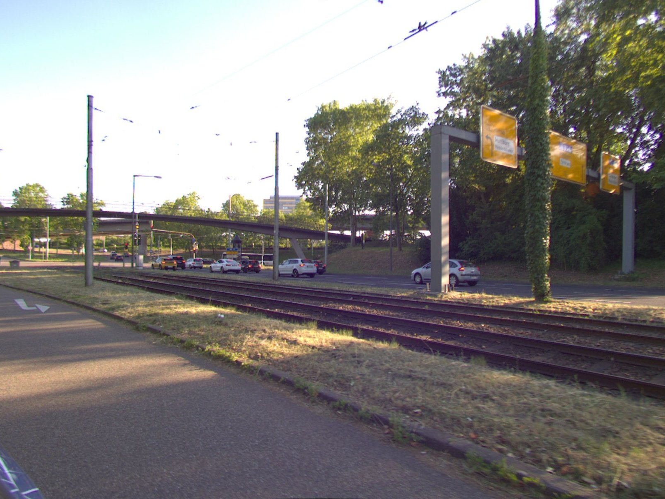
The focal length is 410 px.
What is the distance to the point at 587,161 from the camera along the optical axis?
21.1 metres

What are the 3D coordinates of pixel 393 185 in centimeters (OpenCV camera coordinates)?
(605, -622, 4149)

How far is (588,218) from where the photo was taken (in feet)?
92.1

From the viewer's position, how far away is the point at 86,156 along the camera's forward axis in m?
17.8

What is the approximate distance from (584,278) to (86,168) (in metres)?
29.4

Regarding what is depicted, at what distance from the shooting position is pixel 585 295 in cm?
1792

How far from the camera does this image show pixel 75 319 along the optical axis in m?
10.1

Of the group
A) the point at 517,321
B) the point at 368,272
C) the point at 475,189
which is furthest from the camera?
the point at 368,272

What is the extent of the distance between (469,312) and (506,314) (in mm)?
989

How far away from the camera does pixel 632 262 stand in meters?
25.5

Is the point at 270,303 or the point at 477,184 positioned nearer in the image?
the point at 270,303

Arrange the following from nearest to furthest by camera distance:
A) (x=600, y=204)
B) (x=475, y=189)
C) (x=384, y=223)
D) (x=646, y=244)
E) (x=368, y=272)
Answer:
(x=646, y=244), (x=600, y=204), (x=475, y=189), (x=368, y=272), (x=384, y=223)

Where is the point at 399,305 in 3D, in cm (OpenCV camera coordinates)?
(211, 174, 1322)

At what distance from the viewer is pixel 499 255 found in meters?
34.9

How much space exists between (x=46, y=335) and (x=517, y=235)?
3322 cm

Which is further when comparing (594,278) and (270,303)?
(594,278)

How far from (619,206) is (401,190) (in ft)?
63.1

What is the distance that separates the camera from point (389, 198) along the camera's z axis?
147 ft

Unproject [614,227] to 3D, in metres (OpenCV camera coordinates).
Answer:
(19.59, -1.49, 29.09)

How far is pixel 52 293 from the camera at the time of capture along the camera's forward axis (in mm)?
15752

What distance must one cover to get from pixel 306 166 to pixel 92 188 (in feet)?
122

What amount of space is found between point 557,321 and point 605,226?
2518 centimetres

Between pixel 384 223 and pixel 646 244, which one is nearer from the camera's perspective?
pixel 646 244
